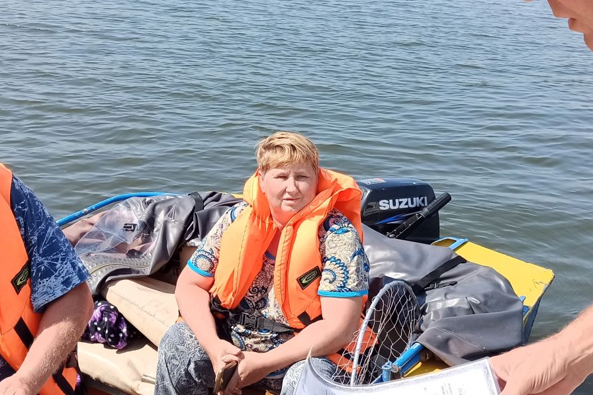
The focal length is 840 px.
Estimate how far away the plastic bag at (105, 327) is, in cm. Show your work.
Edge pixels: (89, 319), (136, 335)
True size ≈ 26.7 cm
Size in pixels = √((136 - 89)² + (335 - 319)²) = 50 px
Distance from the camera = focal length × true size / size in pixels = 840 × 26.7 / 50 = 448.6 cm
